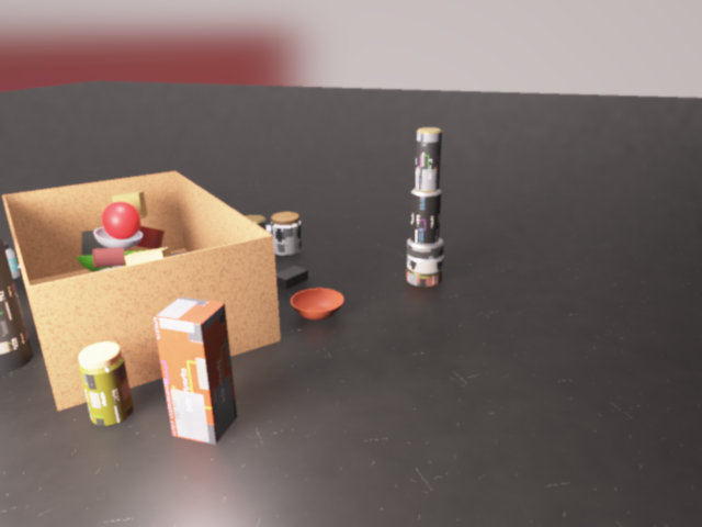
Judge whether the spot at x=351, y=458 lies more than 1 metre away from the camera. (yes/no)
no

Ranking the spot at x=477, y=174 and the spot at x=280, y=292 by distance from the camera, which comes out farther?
the spot at x=477, y=174

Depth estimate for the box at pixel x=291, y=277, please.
~1.33 metres

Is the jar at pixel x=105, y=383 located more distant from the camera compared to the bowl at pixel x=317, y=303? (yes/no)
no

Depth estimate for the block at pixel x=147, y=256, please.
~1.05 metres

